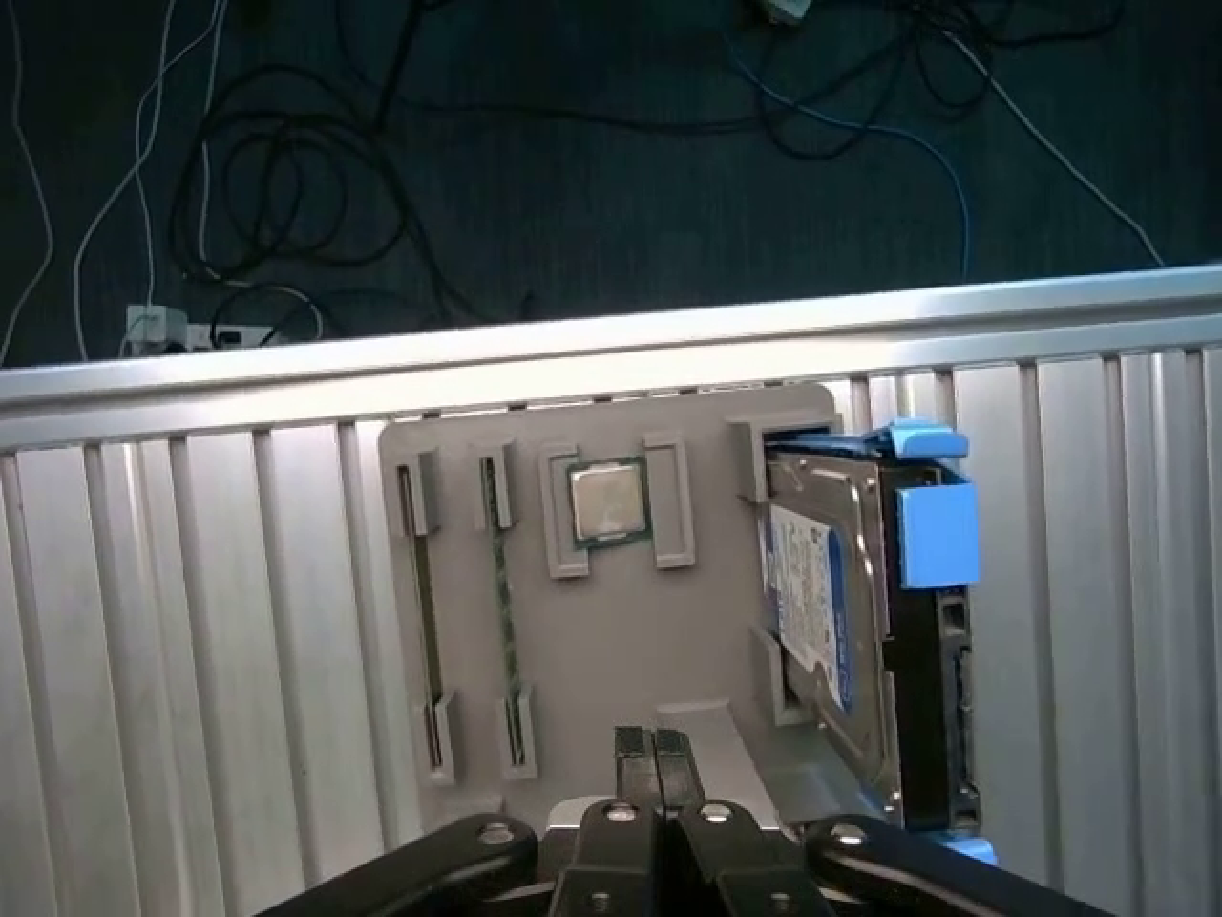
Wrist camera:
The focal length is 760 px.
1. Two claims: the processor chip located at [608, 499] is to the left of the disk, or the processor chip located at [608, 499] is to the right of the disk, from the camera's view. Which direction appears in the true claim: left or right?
left
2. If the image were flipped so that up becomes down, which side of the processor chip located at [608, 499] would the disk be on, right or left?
right
